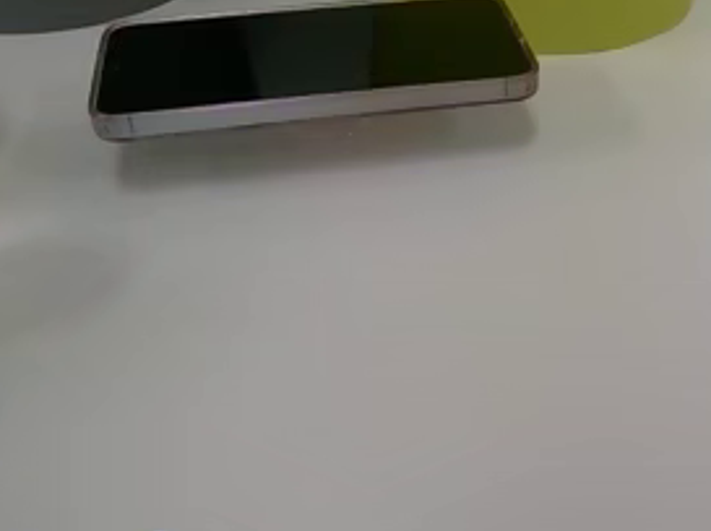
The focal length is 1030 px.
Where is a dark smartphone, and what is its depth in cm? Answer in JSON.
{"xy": [311, 63], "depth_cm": 38.2}
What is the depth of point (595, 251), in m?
0.351
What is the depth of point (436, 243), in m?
0.355
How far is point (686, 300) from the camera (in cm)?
33.0
